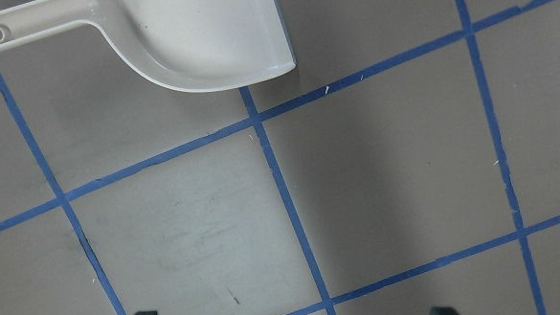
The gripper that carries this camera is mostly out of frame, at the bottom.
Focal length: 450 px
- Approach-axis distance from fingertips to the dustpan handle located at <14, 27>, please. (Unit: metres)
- 0.263 metres
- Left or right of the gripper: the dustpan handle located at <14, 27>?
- left
